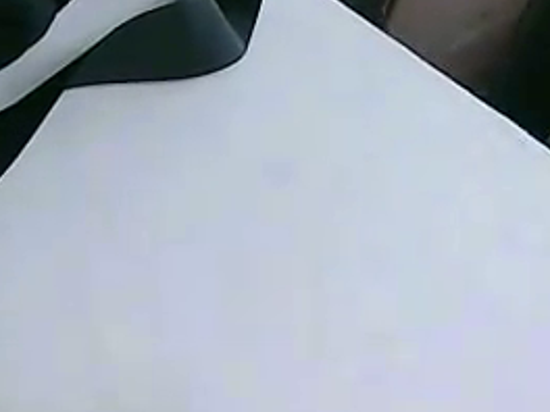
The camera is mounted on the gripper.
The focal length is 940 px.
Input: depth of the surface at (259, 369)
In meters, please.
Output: 0.311 m
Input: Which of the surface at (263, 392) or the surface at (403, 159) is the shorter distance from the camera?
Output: The surface at (263, 392)
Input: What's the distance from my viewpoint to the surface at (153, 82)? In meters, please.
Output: 0.414 m
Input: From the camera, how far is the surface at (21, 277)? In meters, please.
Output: 0.310 m
